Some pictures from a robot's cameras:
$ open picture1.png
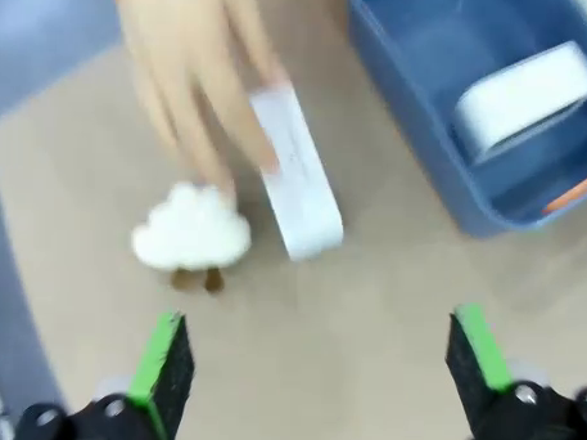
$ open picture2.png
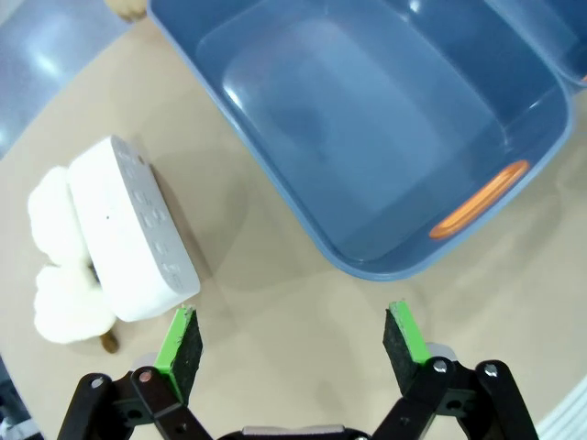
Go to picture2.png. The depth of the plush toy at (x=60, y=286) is 8.9 inches.
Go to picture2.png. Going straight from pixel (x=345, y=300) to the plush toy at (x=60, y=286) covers 9.3 inches.
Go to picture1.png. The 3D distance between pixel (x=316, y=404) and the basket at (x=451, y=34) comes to 15.3 inches.
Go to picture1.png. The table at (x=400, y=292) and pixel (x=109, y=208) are 11.6 inches apart.
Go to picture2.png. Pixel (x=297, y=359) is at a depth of 9.9 inches.
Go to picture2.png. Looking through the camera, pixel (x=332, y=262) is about 6.3 inches away.
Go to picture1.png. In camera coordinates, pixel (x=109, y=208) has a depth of 17.6 inches.
